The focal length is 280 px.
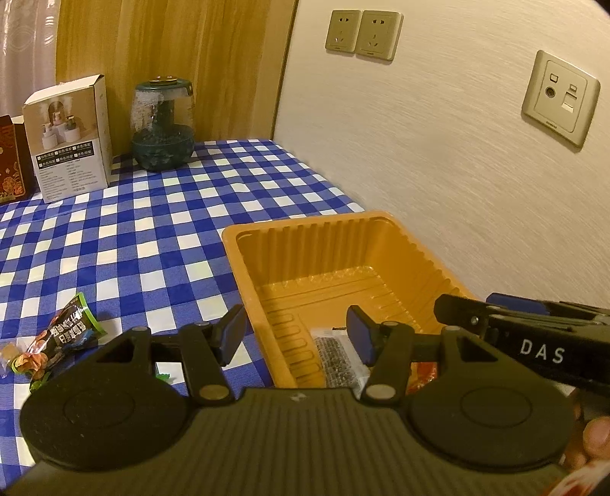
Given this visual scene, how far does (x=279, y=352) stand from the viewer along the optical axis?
175 mm

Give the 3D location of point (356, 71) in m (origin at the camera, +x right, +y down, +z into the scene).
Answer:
(0.101, -0.288, 0.415)

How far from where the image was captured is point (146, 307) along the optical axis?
25.1 cm

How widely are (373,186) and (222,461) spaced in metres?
0.454

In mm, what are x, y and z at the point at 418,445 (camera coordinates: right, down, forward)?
(24, 40, 41)

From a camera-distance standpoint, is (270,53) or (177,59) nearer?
(177,59)

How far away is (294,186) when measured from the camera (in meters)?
0.497

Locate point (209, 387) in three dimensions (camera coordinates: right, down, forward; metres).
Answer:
(-0.022, 0.036, 0.062)

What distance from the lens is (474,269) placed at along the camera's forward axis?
32.1 centimetres

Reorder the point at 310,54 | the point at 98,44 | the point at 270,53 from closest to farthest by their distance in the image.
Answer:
1. the point at 98,44
2. the point at 310,54
3. the point at 270,53

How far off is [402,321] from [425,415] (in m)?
0.265

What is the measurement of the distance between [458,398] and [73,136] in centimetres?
50.6

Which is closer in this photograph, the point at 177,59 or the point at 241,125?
the point at 177,59

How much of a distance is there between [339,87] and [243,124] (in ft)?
0.851

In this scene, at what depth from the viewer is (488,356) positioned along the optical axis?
68mm

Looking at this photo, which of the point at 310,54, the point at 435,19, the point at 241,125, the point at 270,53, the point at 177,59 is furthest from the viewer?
the point at 241,125

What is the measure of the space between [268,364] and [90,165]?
42.1 cm

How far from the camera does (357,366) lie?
20.4 cm

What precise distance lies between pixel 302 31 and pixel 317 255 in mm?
504

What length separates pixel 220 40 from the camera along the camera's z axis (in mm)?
464

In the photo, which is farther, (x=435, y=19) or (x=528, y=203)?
(x=435, y=19)

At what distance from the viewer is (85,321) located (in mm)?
189

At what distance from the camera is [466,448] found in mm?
36
